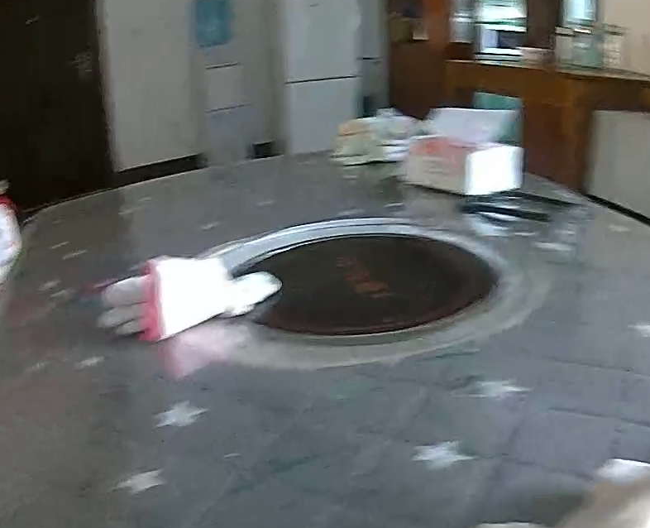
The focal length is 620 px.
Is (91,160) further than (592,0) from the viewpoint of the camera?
Yes

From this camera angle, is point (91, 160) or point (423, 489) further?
point (91, 160)

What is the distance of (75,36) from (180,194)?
148.92 inches

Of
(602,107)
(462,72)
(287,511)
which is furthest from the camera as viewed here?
(462,72)

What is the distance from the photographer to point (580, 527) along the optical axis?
0.20 m

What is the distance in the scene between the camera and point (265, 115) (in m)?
4.33

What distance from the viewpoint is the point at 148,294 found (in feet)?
1.43

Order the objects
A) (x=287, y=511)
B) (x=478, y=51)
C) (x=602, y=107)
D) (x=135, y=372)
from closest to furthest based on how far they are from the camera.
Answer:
(x=287, y=511) < (x=135, y=372) < (x=602, y=107) < (x=478, y=51)

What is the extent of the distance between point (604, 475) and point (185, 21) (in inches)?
173.36

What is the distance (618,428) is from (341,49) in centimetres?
404.4

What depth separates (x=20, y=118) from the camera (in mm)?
3965

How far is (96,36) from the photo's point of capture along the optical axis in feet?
13.04

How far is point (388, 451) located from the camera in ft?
0.96

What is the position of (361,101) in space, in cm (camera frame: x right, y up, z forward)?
(22.8, 115.3, 424.0)

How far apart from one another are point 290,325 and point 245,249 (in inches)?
7.57

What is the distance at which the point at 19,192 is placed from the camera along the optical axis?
407.9 cm

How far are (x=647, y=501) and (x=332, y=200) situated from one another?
0.59m

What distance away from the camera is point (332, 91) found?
410.3 cm

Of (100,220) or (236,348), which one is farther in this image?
(100,220)

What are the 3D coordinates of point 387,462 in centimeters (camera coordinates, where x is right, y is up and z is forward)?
(3.0, -9.5, 28.5)

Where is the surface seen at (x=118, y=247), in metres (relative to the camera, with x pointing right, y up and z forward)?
(-0.234, 0.027, 0.676)

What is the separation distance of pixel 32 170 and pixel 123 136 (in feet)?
2.31

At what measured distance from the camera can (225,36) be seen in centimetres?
414.5
